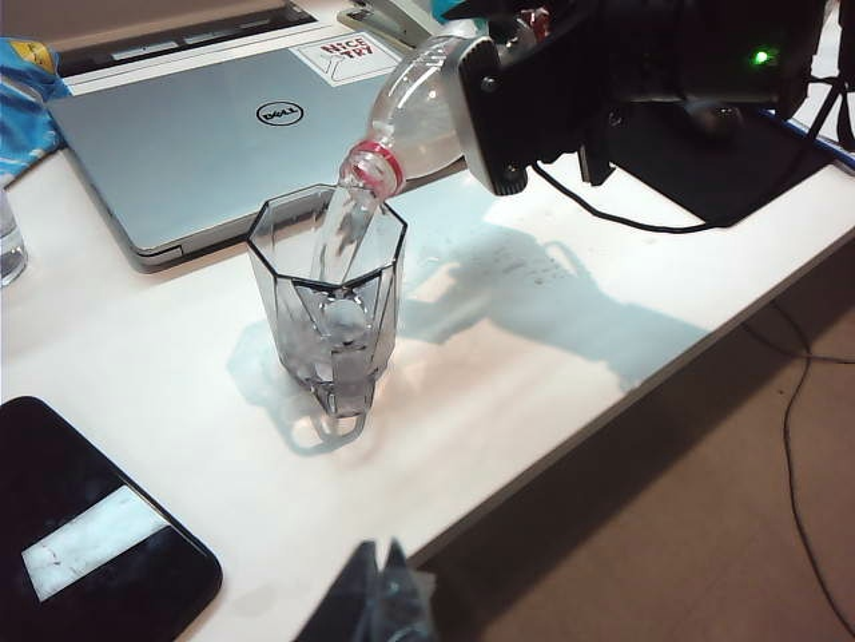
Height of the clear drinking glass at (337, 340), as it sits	4 in
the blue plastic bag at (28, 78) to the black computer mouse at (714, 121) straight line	24 in
